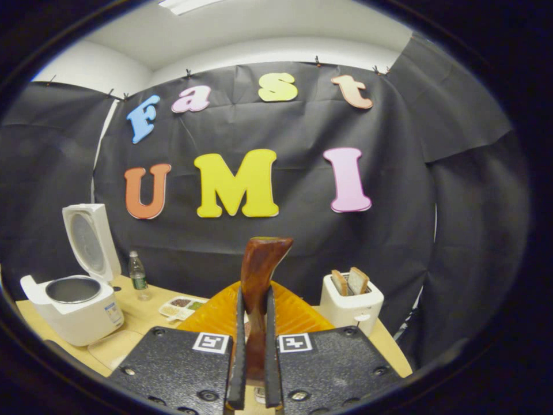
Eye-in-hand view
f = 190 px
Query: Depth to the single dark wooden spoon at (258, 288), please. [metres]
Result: 0.112 metres
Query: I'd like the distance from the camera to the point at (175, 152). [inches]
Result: 30.4 inches
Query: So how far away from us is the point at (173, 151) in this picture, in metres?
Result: 0.774 metres
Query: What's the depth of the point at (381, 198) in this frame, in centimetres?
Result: 70.3 centimetres
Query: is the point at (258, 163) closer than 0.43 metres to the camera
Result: no
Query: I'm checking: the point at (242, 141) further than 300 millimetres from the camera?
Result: yes
